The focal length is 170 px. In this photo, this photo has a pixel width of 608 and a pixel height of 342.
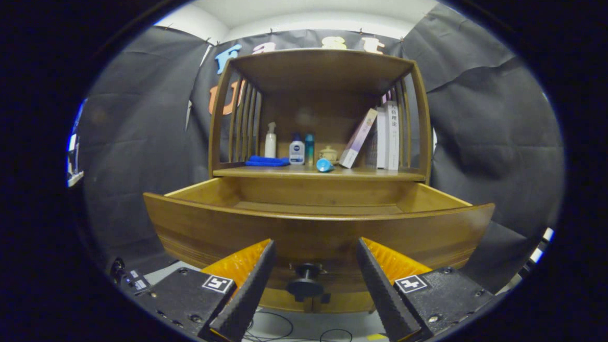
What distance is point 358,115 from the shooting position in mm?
706

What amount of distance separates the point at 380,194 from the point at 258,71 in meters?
0.617

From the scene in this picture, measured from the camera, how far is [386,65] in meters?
0.372

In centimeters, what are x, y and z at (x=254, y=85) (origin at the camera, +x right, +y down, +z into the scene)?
(-21.1, -40.0, 58.3)

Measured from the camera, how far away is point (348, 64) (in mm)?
414

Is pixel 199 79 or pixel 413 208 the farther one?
pixel 199 79

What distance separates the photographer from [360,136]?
523 mm

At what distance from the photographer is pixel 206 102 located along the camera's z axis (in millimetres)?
995

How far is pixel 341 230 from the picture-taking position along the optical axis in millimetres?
142

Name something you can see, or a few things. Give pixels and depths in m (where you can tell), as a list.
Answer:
- small pale lidded jar (328,154): 0.639 m
- drawer (319,230): 0.143 m
- book leans (358,137): 0.524 m
- white spray bottle (270,139): 0.687 m
- folded blue cloth (266,161): 0.578 m
- dark round knob (305,284)

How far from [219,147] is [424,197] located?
52.5 centimetres

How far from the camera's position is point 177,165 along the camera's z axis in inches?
36.49

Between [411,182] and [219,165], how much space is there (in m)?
0.514

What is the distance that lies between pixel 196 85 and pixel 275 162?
46.39 inches

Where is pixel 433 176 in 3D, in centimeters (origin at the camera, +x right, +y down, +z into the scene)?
(83.3, 3.8, 85.0)

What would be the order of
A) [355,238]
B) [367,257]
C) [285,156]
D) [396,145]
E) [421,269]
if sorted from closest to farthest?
[421,269]
[367,257]
[355,238]
[396,145]
[285,156]

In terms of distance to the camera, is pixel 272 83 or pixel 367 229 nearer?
pixel 367 229

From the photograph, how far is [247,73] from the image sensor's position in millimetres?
474
